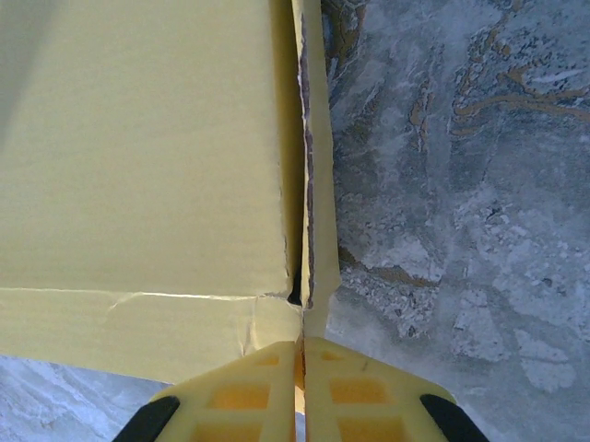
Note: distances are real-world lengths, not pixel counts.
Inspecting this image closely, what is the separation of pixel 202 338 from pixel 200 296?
13 mm

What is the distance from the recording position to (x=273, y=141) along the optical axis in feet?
0.340

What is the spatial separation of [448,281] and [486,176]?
32 millimetres

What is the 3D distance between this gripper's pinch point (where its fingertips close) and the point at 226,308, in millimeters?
30

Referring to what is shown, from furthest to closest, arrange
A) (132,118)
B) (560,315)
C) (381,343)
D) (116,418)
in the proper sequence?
(116,418) > (132,118) > (381,343) > (560,315)

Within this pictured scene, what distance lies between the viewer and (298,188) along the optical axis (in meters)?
0.103

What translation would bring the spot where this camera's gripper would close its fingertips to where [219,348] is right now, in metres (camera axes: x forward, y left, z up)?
(0.020, 0.025, -0.005)

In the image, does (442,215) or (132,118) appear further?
(132,118)

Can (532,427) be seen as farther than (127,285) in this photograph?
No

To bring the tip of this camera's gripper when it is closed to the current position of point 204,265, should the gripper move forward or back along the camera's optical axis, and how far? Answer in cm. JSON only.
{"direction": "forward", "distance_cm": 2.4}

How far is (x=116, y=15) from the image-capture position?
5.59 inches

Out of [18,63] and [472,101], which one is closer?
[472,101]

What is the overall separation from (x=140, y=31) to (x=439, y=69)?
109 mm

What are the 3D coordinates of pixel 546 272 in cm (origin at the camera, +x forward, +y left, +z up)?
(9.5, -6.7, -1.4)

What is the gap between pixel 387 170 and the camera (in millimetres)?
113

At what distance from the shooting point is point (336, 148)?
0.120 m

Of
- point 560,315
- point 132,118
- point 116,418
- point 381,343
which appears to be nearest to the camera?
point 560,315

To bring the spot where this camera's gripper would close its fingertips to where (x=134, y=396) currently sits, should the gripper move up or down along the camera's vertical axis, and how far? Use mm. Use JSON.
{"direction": "down", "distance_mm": 44}

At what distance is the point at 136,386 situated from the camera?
0.528 ft

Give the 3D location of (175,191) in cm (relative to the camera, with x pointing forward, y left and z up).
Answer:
(12.4, 4.2, 1.0)

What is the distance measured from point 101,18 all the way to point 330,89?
0.102 metres

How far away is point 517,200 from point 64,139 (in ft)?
0.571

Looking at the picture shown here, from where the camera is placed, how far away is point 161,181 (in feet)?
0.417

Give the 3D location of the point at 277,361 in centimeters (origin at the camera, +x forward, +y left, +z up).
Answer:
(7.8, 0.4, -3.0)

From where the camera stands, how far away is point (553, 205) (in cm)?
9.4

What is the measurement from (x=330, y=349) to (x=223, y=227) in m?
0.051

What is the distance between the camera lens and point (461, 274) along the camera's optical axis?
104 millimetres
